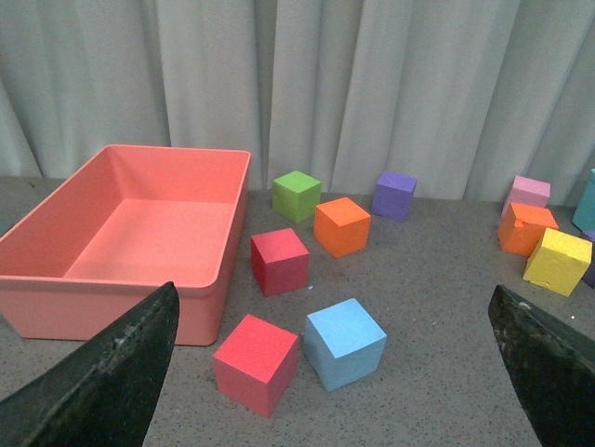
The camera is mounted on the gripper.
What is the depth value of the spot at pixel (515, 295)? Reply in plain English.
The spot at pixel (515, 295) is at a depth of 0.091 m.
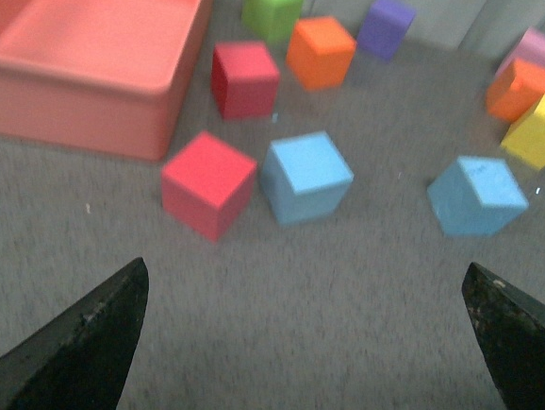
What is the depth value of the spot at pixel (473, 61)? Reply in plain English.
The spot at pixel (473, 61) is at a depth of 0.641 m.
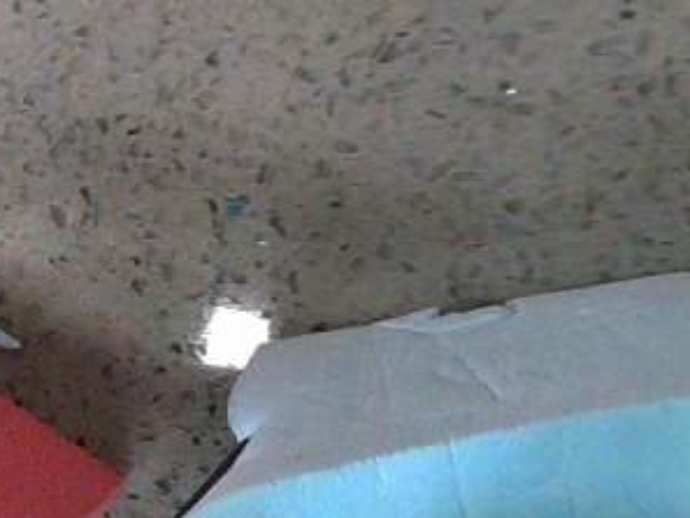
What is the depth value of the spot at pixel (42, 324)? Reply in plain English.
The spot at pixel (42, 324) is at a depth of 0.141 m.
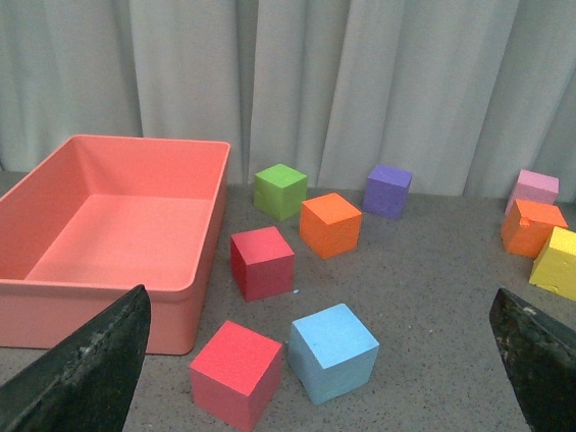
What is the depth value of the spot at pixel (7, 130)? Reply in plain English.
The spot at pixel (7, 130) is at a depth of 0.697 m.
